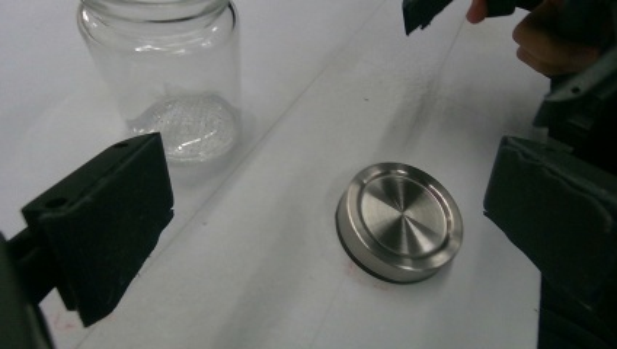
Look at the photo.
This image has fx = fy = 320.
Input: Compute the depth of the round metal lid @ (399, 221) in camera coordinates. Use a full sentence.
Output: The z-distance from the camera to the round metal lid @ (399, 221) is 17.9 centimeters.
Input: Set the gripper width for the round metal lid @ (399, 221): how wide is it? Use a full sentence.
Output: The width of the round metal lid @ (399, 221) is 6.8 centimeters.
